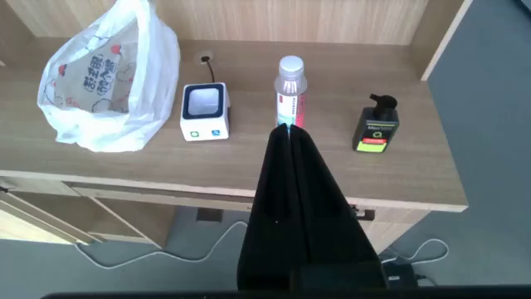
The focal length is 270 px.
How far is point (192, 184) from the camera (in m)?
0.546
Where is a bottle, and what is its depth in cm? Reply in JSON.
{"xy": [377, 128], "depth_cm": 51.3}
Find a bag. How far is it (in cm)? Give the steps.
Position in the image: (108, 86)
Edges: (75, 36), (154, 133)
Apparent span = √((154 − 75)² + (133 − 36)²) = 125 px
True span ≈ 27.0 cm
Depth = focal length × true span / apparent span = 270 × 27.0 / 125 = 58.3 cm
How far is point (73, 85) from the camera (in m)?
0.607
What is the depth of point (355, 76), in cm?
70.5
